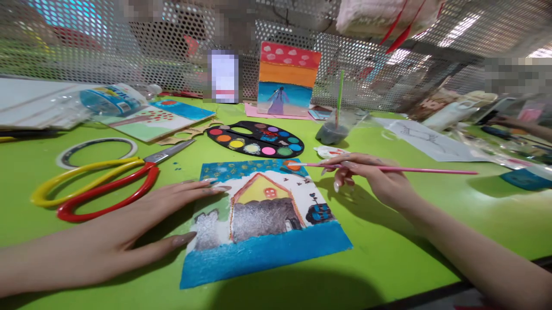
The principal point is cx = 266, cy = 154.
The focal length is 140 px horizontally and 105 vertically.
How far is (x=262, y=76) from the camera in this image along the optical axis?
38.0 centimetres

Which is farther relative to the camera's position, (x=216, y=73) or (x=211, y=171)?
(x=216, y=73)

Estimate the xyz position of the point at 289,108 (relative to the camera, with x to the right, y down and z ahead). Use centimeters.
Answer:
(7.4, -19.4, 43.3)

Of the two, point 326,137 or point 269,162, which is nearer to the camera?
point 269,162

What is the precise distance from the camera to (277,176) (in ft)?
0.76

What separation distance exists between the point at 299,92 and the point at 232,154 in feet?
1.12

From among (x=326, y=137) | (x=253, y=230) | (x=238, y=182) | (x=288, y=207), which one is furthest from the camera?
(x=326, y=137)

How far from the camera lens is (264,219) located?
17.0 centimetres

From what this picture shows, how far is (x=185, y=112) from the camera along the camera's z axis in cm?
34.3

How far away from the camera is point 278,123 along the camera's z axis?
38.5cm

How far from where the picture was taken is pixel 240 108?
43.2cm

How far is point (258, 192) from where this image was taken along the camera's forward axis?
0.653 feet

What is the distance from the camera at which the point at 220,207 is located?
0.17 meters

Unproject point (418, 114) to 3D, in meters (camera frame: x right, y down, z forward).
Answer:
(0.662, -0.229, 0.593)

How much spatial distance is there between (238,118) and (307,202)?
319mm

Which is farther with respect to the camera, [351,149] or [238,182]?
[351,149]

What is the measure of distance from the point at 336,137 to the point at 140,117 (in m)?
0.45

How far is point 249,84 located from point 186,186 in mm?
450

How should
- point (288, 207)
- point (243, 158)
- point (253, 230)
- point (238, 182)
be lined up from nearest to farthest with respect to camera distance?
1. point (253, 230)
2. point (288, 207)
3. point (238, 182)
4. point (243, 158)

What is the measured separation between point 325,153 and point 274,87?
0.975ft

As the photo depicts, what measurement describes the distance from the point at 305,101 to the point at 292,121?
0.337 ft

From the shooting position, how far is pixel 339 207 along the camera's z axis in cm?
20.5

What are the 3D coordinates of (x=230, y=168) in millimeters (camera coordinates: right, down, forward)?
(-61, 33, 228)
